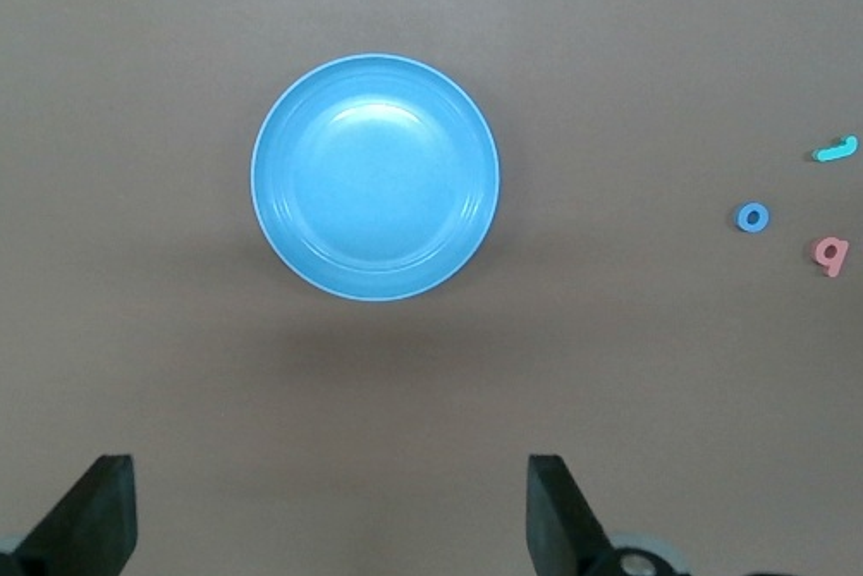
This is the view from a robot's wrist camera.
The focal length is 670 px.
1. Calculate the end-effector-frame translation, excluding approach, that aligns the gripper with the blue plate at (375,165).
You'd go 0 inches to the right and 3 inches up.
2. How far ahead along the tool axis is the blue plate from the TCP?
Still 15 inches.
